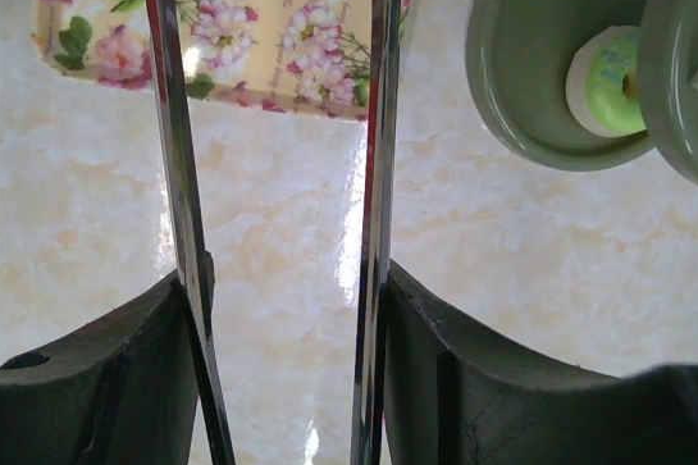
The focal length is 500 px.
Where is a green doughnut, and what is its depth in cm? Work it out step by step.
Location: (601, 82)
Endpoints: (600, 34), (607, 137)
Apparent size = √((607 - 600)² + (137 - 34)²) = 103 px
Physical size ≈ 6.5 cm
Depth = focal length · physical size / apparent size = 500 · 6.5 / 103 = 31.6 cm
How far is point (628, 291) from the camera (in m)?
0.38
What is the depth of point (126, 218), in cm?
33.3
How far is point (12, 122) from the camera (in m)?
0.31
